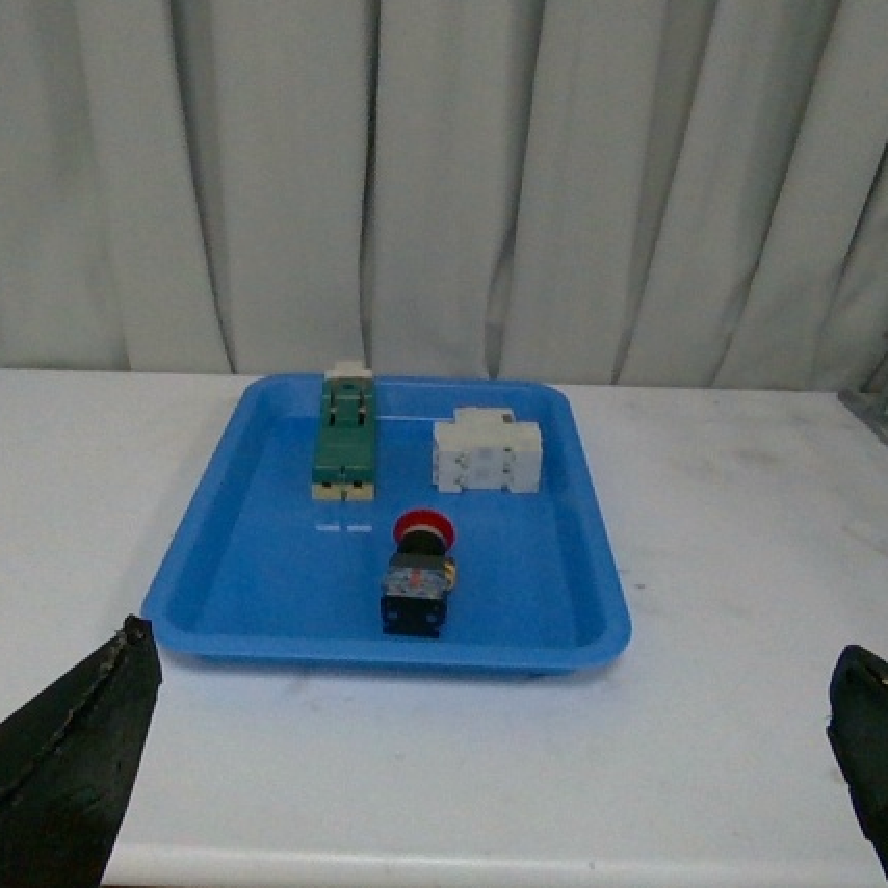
- Ignoring the half of the frame that the part of the blue tray at (200, 587) is in, which half remains to look at, left or right?
= right
- Which side of the frame, right or left, holds the blue tray at (200, 587)?
= left
